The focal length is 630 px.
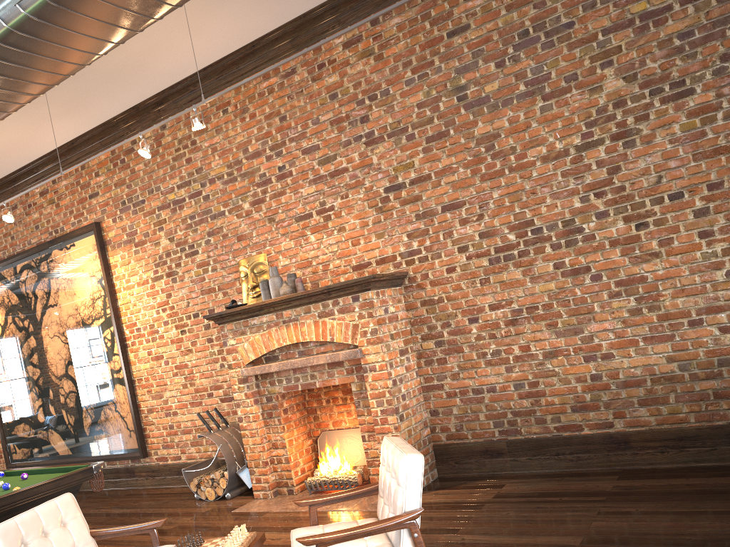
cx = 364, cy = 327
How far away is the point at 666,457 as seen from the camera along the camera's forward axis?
15.6ft

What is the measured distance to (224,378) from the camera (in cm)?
708

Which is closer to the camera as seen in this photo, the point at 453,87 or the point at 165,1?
the point at 165,1

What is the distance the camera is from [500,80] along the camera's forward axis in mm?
5103

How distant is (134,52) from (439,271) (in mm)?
3481

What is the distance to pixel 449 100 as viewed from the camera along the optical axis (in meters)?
5.34

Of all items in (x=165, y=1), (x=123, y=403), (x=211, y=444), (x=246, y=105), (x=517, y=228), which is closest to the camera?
(x=165, y=1)

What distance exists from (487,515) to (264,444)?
2519mm

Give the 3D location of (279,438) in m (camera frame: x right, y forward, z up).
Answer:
(-0.83, 6.17, -1.08)

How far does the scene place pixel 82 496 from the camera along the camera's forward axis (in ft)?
27.3

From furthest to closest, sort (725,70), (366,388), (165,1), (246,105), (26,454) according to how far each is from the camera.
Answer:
(26,454) → (246,105) → (366,388) → (725,70) → (165,1)

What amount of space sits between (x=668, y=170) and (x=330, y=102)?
304 centimetres

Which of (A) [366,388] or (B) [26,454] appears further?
(B) [26,454]

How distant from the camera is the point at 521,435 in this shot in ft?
17.5

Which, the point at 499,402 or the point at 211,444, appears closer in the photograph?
the point at 499,402

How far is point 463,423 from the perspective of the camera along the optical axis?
5614mm

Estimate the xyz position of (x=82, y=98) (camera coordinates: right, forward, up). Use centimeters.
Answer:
(-295, 661, 239)

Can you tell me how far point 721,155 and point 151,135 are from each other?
5.78 m

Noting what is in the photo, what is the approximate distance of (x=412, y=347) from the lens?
578cm

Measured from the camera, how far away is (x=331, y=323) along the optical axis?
219 inches

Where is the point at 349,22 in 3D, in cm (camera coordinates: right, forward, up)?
(-14, 574, 277)

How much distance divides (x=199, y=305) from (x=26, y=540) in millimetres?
3932

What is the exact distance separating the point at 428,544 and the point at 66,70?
4123mm
